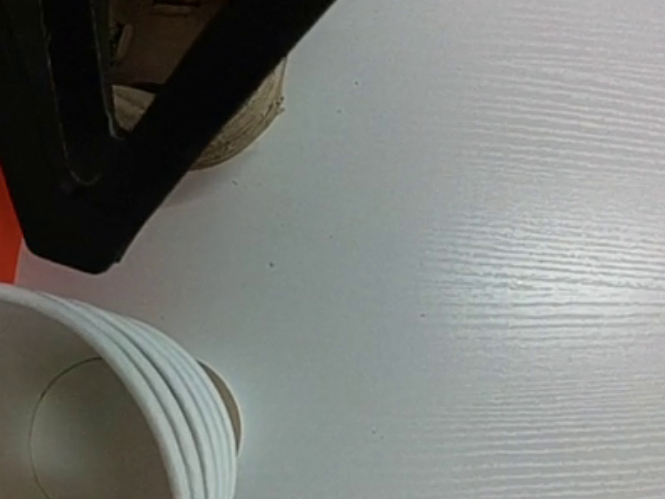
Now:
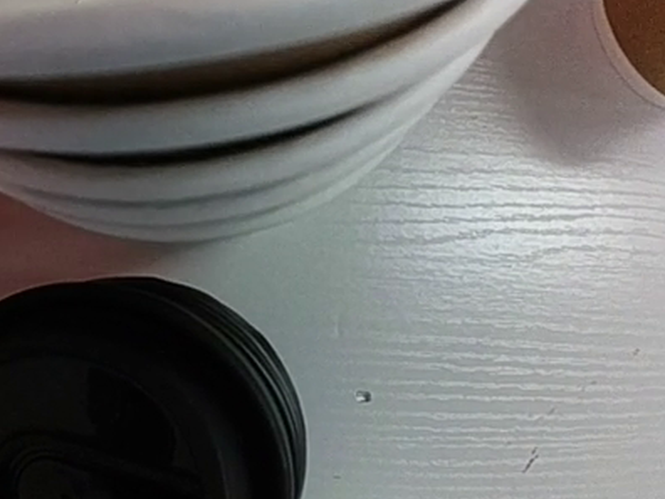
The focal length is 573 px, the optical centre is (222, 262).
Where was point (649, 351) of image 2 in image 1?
out of view
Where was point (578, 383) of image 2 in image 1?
out of view
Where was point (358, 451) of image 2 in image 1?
out of view
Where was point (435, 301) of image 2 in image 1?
out of view
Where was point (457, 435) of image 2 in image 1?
out of view
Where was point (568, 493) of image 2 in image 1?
out of view
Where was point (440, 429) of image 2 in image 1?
out of view
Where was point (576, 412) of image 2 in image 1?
out of view
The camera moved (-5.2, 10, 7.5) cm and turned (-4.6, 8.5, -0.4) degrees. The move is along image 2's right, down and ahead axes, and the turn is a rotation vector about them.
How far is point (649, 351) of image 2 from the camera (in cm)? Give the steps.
In image 1: out of view, so can't triangulate
Depth ~ 15.9 cm
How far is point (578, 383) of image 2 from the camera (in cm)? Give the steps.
In image 1: out of view, so can't triangulate
Depth ~ 16.0 cm
